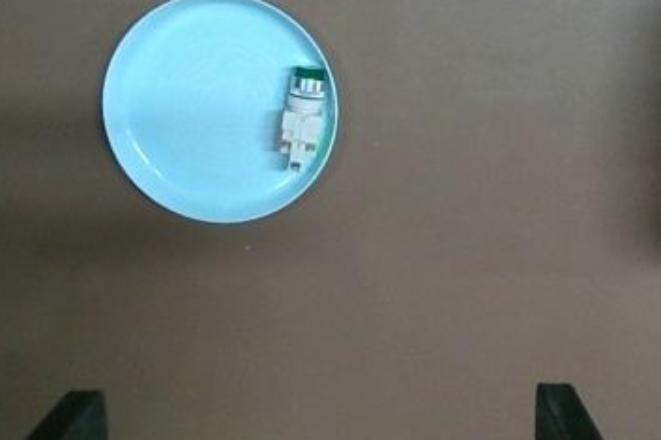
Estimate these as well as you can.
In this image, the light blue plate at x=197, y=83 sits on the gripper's left.
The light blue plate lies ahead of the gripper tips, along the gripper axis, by 425mm.
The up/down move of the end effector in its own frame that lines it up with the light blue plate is 63mm up.
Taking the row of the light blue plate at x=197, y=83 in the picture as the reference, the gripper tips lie below it.
